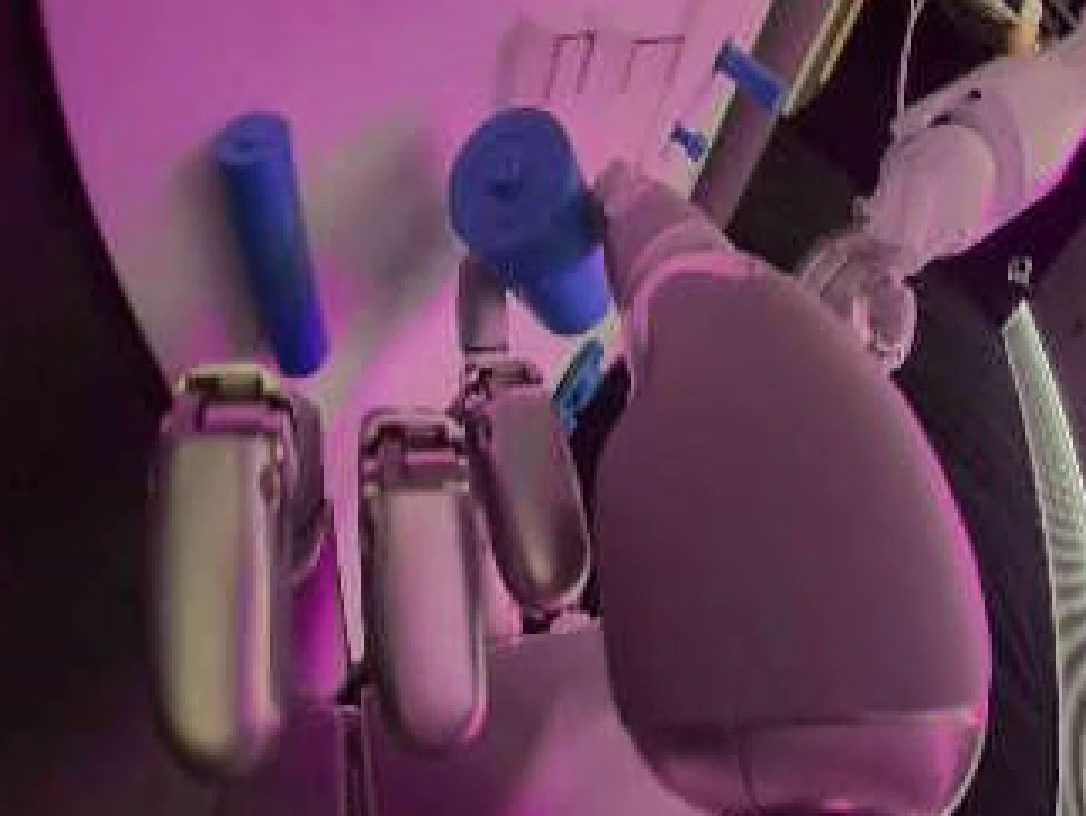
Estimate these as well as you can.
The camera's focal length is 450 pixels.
Along its longest axis, the short blue cylinder at (x=251, y=153) measures 4.8 cm.
